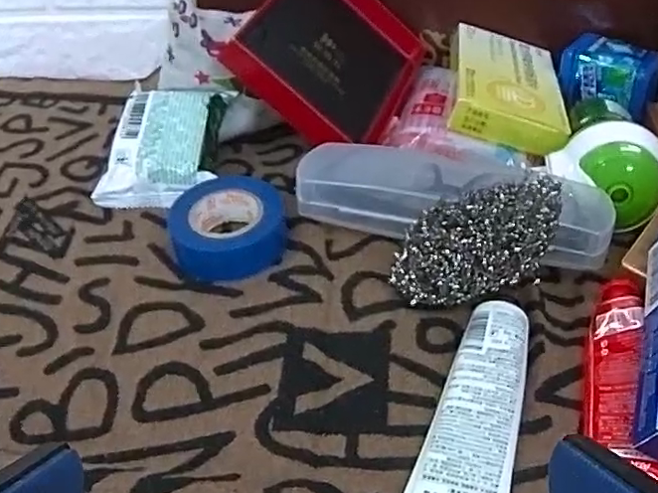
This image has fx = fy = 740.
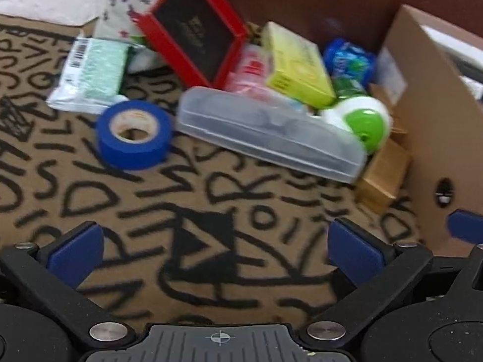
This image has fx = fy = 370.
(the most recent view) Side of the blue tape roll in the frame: left.
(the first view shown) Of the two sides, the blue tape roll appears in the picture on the left.
